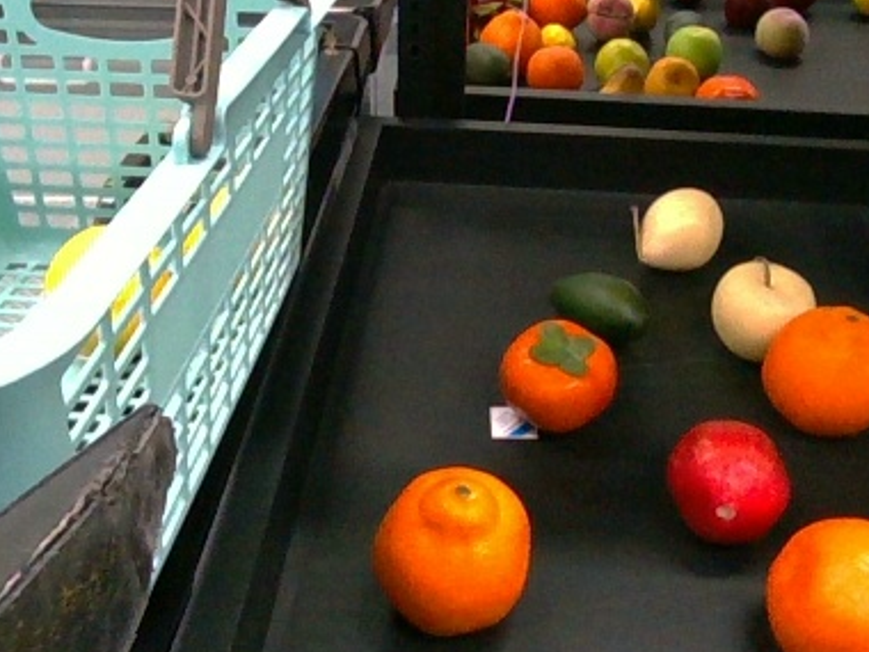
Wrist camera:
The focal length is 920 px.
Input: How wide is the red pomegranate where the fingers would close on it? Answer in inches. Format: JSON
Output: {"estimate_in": 3.0}
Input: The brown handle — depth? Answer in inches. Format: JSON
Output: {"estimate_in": 11.7}
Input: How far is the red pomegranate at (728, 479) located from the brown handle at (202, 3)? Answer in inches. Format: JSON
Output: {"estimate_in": 17.4}
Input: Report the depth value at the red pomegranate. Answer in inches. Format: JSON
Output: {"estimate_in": 22.7}
